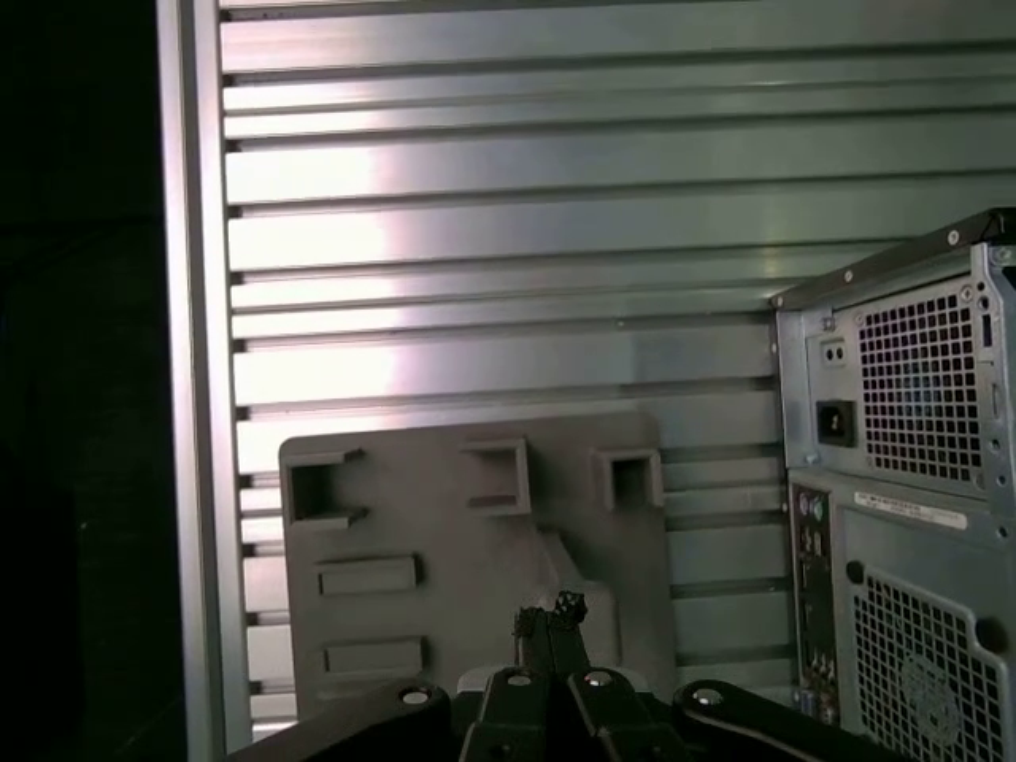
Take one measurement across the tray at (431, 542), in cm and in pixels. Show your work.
Actual span ≈ 21.9 cm
Edges: (288, 579), (669, 552)
Apparent span = √((669 − 288)² + (579 − 552)²) = 382 px
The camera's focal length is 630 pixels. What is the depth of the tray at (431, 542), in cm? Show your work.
Distance = focal length × actual span ÷ apparent span = 630 × 21.9 ÷ 382 = 36.1 cm
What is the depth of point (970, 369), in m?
0.234
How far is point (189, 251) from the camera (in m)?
0.367
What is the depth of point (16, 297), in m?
1.173
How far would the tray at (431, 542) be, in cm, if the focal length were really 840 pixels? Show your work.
Distance = focal length × actual span ÷ apparent span = 840 × 21.9 ÷ 382 = 48.2 cm
